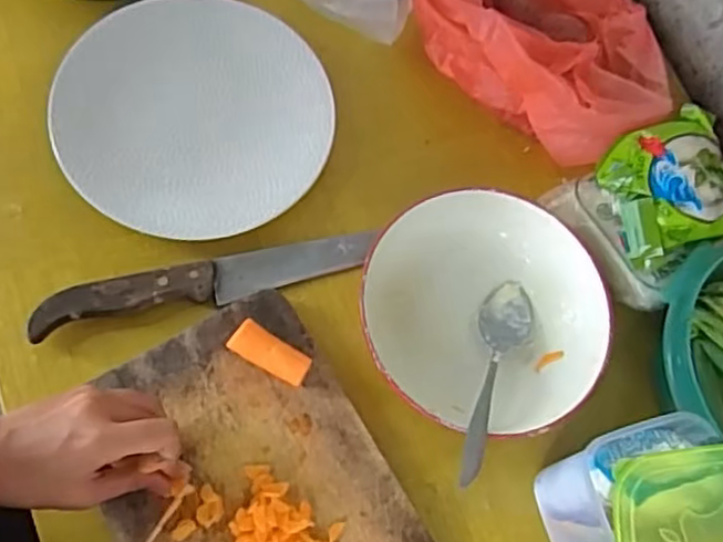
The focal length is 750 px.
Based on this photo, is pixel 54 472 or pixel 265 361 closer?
pixel 54 472

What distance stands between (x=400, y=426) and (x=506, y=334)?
0.335ft

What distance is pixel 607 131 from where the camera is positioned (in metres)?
0.56

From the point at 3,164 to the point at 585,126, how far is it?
42.9 cm

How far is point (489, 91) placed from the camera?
1.943 ft

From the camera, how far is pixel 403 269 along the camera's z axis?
547 millimetres

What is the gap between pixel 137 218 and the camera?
1.733 ft

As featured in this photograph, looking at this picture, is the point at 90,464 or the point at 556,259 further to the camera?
the point at 556,259

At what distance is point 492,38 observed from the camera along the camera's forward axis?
55.5cm

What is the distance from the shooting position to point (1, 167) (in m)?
0.55

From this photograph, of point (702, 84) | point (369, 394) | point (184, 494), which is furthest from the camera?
point (702, 84)

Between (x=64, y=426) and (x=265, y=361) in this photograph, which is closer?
(x=64, y=426)

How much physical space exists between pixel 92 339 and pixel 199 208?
4.56 inches

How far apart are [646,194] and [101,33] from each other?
42.1 centimetres

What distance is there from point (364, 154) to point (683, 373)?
29.3 centimetres

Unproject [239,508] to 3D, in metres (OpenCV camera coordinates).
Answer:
(-0.077, 0.151, 0.479)

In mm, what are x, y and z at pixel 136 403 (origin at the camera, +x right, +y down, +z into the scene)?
(-133, 78, 446)

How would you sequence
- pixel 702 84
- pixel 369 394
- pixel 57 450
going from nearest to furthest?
pixel 57 450
pixel 369 394
pixel 702 84

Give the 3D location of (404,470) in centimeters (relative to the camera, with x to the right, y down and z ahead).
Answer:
(3.0, 13.9, 52.6)

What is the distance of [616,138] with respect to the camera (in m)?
0.56

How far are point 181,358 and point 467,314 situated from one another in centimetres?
21.0

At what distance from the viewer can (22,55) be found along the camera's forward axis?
22.45 inches

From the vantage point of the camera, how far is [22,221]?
54.0 centimetres
